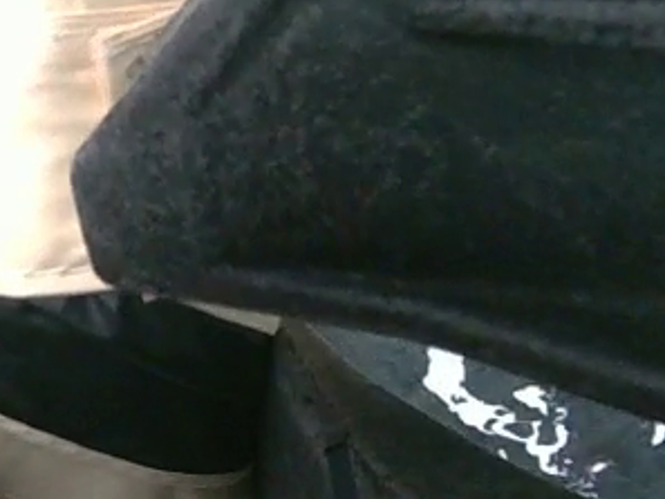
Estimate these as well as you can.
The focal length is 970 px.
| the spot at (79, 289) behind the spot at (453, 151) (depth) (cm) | 4.1 |
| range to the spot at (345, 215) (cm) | 6.3 |
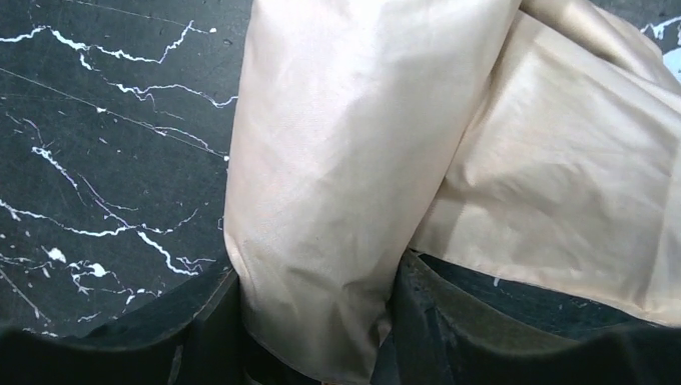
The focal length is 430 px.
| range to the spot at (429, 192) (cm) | 11.4 |
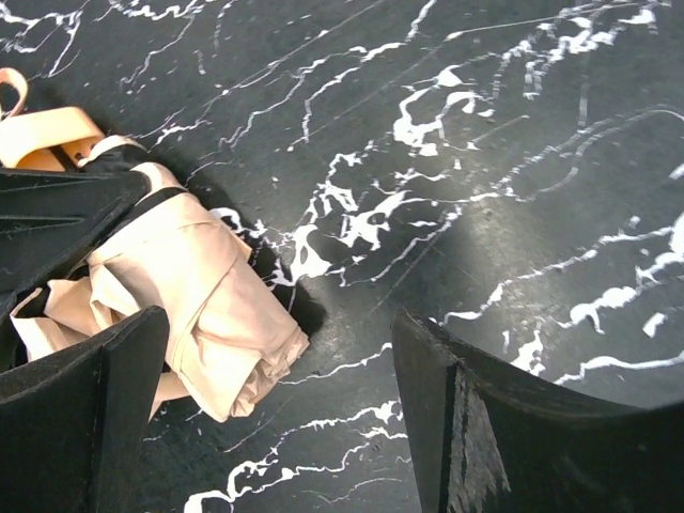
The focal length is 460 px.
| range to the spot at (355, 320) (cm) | 24.5 |
